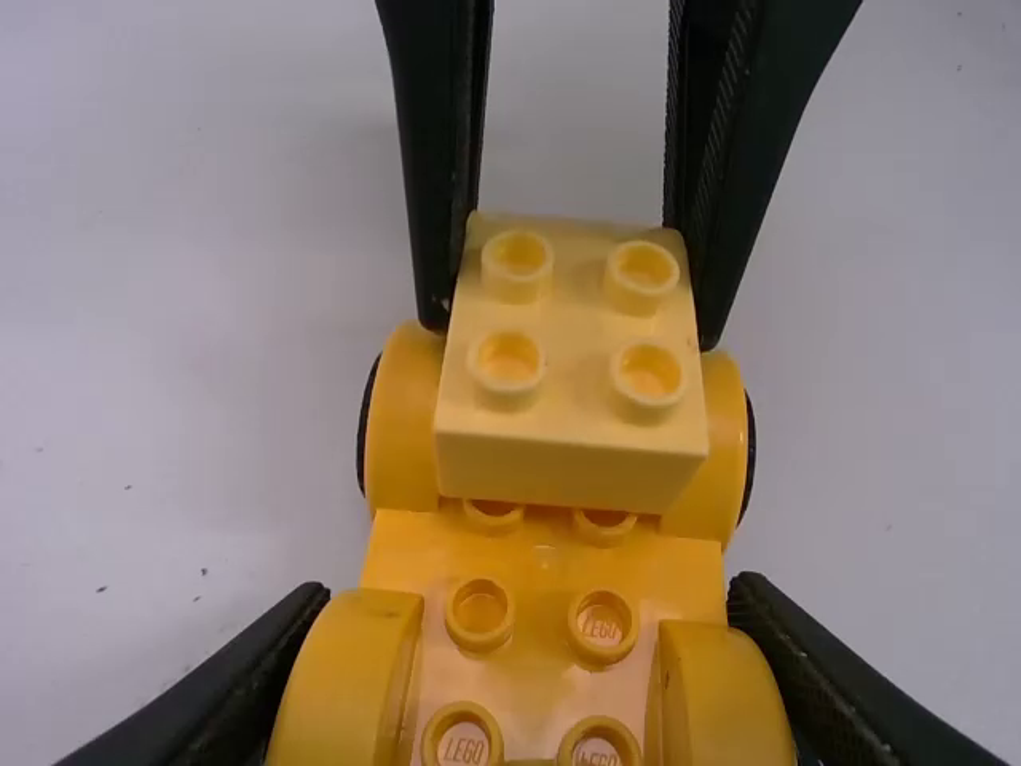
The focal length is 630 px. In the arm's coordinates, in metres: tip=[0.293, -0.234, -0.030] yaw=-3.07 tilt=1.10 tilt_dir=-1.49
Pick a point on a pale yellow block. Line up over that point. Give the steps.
Pale yellow block: at (571, 466)
Where the gripper would land: (527, 615)
Offset right in the image ~ 0.007 m
Offset up in the image ~ 0.009 m
Image right, in the arm's axes = (cos(yaw), sin(yaw)) = (cos(-3.07), sin(-3.07)) = (-0.997, -0.072)
Image up, in the arm's axes = (-sin(yaw), cos(yaw)) = (0.072, -0.997)
Move = offset right * image right + offset up * image up = 0.007 * (-0.997, -0.072) + 0.009 * (0.072, -0.997) = (-0.006, -0.009) m
Target = tip + move = (0.293, -0.234) + (-0.006, -0.009) = (0.287, -0.243) m
Length of the move = sqrt((-0.006)**2 + (-0.009)**2) = 0.011 m
Lined up before moving (within 0.02 m)? 0.011 < 0.02, so yes
